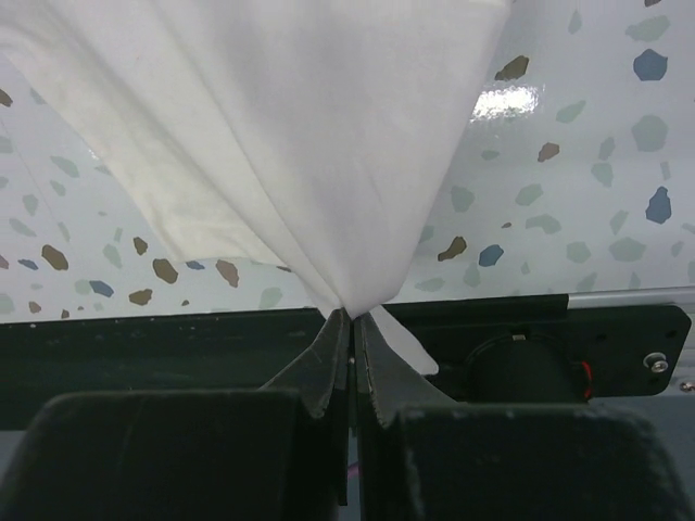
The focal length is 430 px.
Question: Is it pixel (379, 72) or pixel (81, 204) that's closer to the camera? Format: JSON
Answer: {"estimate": "pixel (379, 72)"}

Question: delta depth pixel (226, 308) vs pixel (601, 122) in millimeters? Format: JSON
Answer: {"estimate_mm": 78}

Question: the depth at pixel (645, 157) in millimeters? Format: JSON
Answer: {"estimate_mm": 209}

Question: Quick check: how far is pixel (176, 327) from pixel (601, 122) in millimeters? Format: JSON
Answer: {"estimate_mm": 277}

